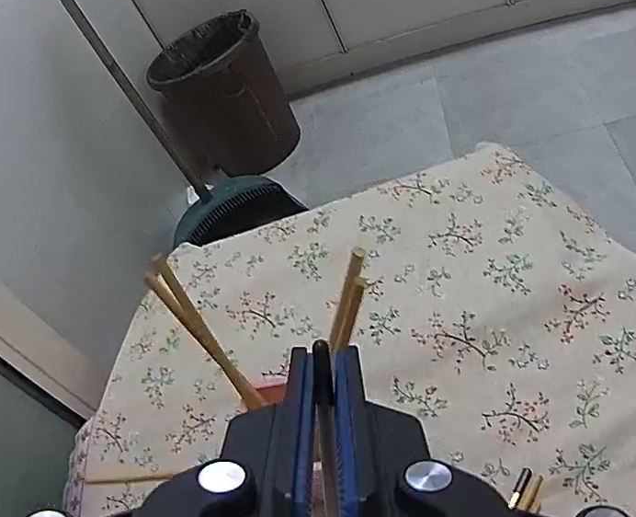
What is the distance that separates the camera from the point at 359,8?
46.28 inches

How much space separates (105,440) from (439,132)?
844mm

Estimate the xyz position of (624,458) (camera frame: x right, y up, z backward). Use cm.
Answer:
(22.8, -15.3, -36.1)

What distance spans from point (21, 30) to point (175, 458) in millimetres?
737

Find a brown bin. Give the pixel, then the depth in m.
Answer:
[225,89], 1.057 m

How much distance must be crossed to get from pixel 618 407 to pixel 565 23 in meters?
1.087

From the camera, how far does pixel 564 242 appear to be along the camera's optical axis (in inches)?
19.91

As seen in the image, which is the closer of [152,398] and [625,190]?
[152,398]

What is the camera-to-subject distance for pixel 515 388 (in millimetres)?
441

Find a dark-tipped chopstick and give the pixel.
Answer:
[333,503]

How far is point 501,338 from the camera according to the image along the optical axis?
47.1cm

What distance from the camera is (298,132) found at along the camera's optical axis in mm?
1283

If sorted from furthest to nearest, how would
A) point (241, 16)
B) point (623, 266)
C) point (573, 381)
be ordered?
point (241, 16) → point (623, 266) → point (573, 381)

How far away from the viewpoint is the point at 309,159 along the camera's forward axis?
3.974 ft

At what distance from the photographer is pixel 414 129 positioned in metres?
1.133

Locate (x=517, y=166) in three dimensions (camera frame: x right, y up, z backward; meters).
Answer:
(0.218, 0.098, -0.587)

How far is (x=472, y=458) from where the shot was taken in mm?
418

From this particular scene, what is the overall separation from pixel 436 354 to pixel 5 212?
62.3 centimetres

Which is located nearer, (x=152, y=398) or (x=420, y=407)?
(x=420, y=407)
